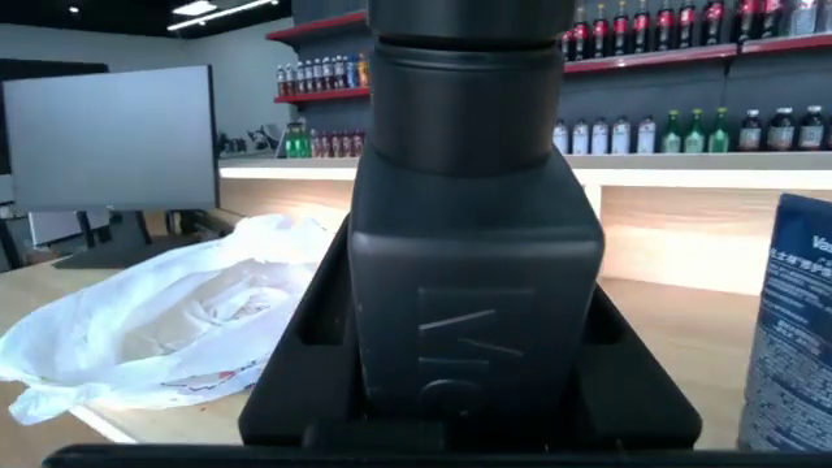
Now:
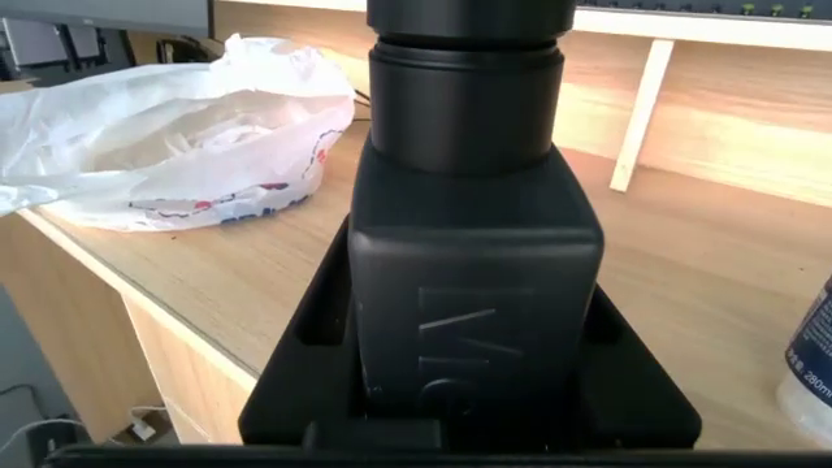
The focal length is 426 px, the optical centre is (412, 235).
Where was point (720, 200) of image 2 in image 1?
[674, 303]
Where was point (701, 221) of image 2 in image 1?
[659, 326]
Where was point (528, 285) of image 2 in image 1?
on the gripper
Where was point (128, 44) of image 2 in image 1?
[141, 219]
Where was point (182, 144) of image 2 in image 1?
[199, 312]
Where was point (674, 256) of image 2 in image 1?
hidden
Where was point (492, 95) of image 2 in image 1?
on the gripper
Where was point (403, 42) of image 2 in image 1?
on the gripper
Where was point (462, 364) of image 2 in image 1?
on the gripper
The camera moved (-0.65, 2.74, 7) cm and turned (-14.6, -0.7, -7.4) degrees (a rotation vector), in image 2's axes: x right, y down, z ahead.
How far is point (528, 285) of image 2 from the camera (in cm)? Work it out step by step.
Match in image 1: it moves with the camera, so can't triangulate
Depth by eye ≈ 6.2 cm
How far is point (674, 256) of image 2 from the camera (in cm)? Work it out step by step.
Match in image 1: hidden, so can't triangulate
Depth by eye ≈ 33.8 cm
